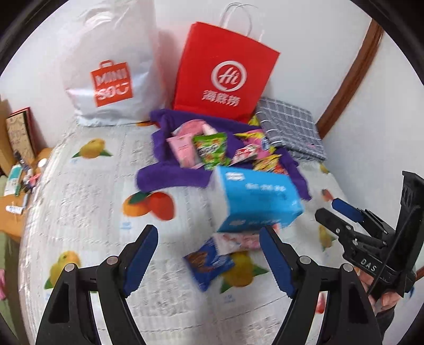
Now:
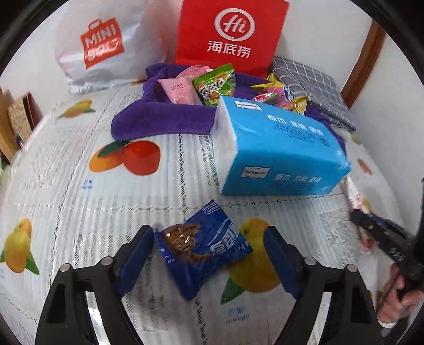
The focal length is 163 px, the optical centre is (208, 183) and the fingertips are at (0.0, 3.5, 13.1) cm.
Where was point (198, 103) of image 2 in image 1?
[197, 161]
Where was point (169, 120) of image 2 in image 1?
[178, 178]
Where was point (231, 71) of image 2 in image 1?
[224, 138]
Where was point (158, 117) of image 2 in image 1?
[171, 176]
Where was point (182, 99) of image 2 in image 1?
[186, 159]
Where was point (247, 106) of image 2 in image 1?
[234, 177]
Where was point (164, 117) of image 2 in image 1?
[175, 176]
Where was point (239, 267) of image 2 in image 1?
[229, 273]
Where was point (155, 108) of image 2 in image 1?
[169, 171]
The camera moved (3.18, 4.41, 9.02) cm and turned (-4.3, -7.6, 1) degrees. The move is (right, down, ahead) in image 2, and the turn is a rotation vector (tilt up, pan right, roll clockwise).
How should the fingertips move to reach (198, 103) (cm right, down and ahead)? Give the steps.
Match in image 1: (197, 161)
Lens distortion: too large to triangulate
Estimated depth ≈ 20.9 cm
Right of the camera ≈ -1.4 cm
Down from the camera ≈ -11.3 cm
From the fingertips = (right, down, depth) − fingertips = (-1.4, -11.3, 20.9) − (0.0, 3.5, 13.1) = (-1.4, -14.8, 7.8) cm
If I closed now, would that point be between the fingertips? no
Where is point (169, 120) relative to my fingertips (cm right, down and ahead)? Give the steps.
Match in image 1: (178, 178)
Lens distortion: too large to triangulate
Estimated depth ≈ 17.1 cm
Right of the camera ≈ -4.4 cm
Down from the camera ≈ -7.2 cm
From the fingertips = (right, down, depth) − fingertips = (-4.4, -7.2, 17.1) − (0.0, 3.5, 13.1) = (-4.4, -10.7, 4.0) cm
If I closed now, would that point be between the fingertips? no
